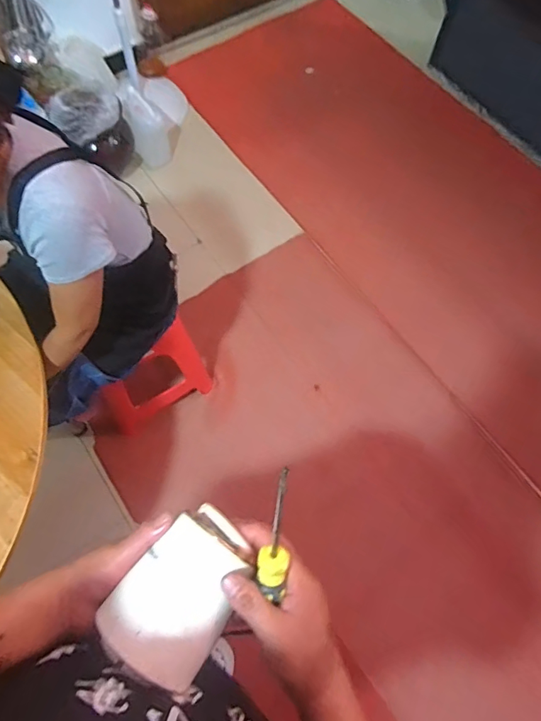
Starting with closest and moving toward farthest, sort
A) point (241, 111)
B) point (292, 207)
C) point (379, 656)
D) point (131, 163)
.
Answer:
1. point (379, 656)
2. point (131, 163)
3. point (241, 111)
4. point (292, 207)

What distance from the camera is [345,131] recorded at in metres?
2.41

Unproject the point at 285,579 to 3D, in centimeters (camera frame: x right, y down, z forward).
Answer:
(1.4, 19.4, 40.2)

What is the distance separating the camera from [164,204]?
1937mm

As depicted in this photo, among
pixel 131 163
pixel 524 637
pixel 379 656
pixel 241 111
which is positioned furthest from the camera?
pixel 241 111

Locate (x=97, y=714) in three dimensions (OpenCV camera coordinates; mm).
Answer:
(-114, 234, 301)

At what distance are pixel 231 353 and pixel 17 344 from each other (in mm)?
878

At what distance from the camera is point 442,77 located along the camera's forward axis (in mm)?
2340

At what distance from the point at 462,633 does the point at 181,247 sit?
1.72 metres

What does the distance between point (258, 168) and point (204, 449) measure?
1.65 metres

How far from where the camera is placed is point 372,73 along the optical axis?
234.8cm

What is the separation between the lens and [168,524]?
0.43 meters

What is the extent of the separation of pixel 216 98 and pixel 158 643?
249.1 centimetres

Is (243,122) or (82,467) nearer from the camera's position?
(82,467)

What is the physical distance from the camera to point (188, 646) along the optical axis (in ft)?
1.24

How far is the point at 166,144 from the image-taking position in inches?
78.58

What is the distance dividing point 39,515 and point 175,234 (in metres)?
1.11

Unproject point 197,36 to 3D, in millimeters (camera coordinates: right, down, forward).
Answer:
(-377, -1670, 2343)

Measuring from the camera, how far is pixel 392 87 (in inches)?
92.86

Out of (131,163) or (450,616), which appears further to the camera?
(131,163)

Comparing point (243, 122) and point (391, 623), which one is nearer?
point (391, 623)

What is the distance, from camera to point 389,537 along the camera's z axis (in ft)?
5.37

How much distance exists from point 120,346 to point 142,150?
1.17 metres
